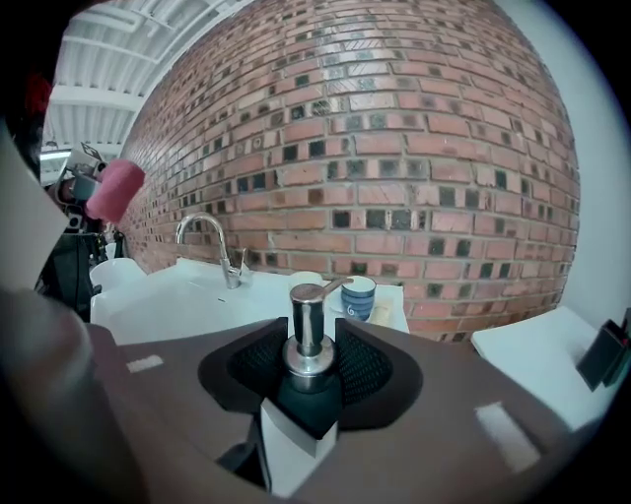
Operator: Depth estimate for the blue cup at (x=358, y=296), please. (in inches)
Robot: It's 11.4 inches away.
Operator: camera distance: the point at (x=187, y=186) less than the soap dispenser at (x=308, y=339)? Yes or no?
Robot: no
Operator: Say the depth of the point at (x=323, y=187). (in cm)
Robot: Somewhere near 36.5 centimeters.
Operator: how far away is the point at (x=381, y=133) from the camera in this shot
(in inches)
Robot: Somewhere near 11.3 inches.
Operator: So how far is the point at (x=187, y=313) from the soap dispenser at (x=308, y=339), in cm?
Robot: Close to 47.4 centimeters.
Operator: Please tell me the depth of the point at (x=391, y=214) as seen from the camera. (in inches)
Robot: The camera is 13.0 inches from the point at (x=391, y=214).
